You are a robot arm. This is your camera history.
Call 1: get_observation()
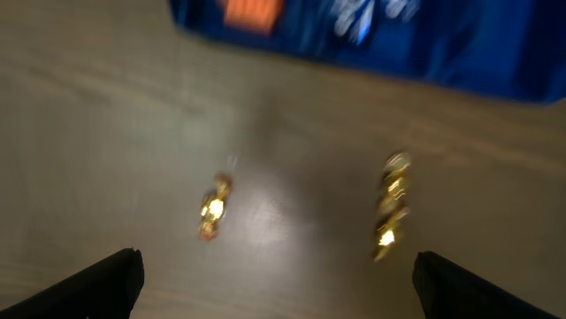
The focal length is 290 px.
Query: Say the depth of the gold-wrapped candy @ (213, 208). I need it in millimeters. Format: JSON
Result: {"result_mm": 264}
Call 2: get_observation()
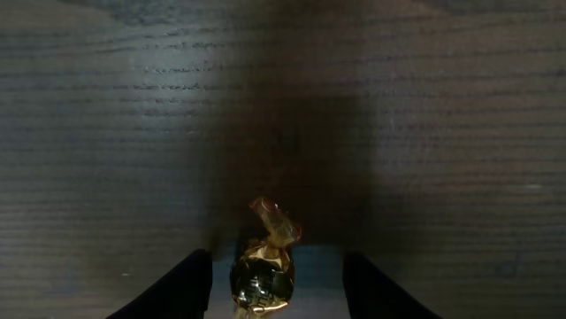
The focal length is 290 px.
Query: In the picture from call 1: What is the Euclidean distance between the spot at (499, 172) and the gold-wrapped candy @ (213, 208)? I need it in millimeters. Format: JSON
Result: {"result_mm": 281}
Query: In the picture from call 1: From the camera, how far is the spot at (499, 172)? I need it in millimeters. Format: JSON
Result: {"result_mm": 285}
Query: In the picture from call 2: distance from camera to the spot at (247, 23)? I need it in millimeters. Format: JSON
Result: {"result_mm": 79}
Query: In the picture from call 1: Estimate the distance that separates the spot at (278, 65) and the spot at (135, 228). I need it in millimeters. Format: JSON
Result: {"result_mm": 195}
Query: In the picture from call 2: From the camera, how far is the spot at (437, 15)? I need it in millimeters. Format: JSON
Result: {"result_mm": 79}
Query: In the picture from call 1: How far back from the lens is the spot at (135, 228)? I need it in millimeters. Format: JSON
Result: {"result_mm": 262}
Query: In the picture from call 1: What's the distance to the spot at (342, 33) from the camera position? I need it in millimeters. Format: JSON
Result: {"result_mm": 222}
